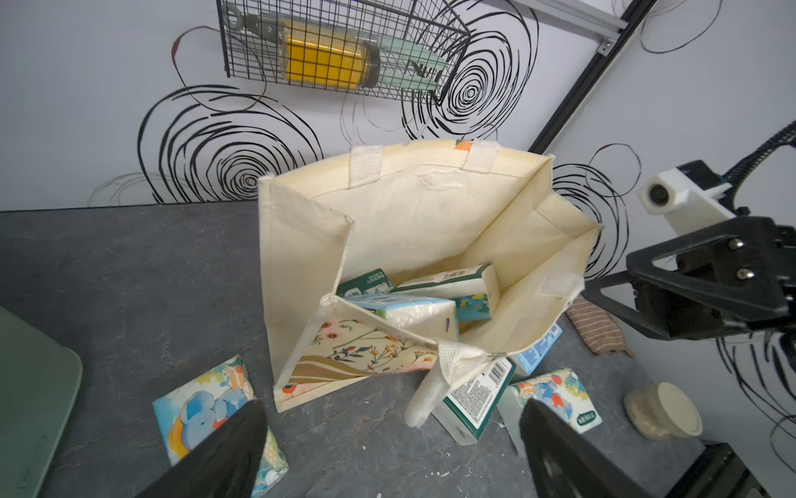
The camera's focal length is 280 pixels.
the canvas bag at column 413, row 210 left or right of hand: Right.
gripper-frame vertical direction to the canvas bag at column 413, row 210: Down.
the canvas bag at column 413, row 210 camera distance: 36.7 cm.
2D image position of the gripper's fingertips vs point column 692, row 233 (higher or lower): Lower.
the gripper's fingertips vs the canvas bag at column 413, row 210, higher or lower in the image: Lower.
